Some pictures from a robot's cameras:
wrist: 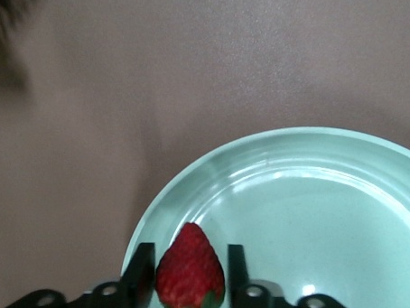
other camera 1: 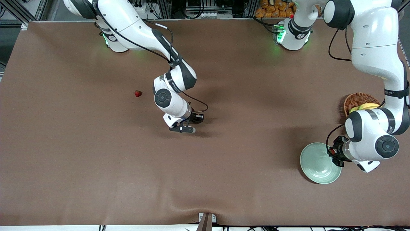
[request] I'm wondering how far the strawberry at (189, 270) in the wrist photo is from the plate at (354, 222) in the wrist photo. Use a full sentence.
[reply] The plate at (354, 222) in the wrist photo and the strawberry at (189, 270) in the wrist photo are 10.0 cm apart.
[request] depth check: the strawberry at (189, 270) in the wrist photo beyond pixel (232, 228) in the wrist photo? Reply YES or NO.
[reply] NO
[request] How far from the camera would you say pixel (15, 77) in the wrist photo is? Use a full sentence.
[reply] Relative to the camera, pixel (15, 77) in the wrist photo sits at a depth of 21.8 cm.
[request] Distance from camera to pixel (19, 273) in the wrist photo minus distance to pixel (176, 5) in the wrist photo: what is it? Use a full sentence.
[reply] Along the optical axis, pixel (19, 273) in the wrist photo lies beyond pixel (176, 5) in the wrist photo by 3.6 cm.
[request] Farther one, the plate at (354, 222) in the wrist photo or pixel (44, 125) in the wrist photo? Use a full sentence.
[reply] Comparing the plate at (354, 222) in the wrist photo with pixel (44, 125) in the wrist photo, the object at greater depth is pixel (44, 125) in the wrist photo.
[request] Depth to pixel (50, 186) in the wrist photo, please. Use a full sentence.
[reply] Pixel (50, 186) in the wrist photo is at a depth of 22.2 cm.
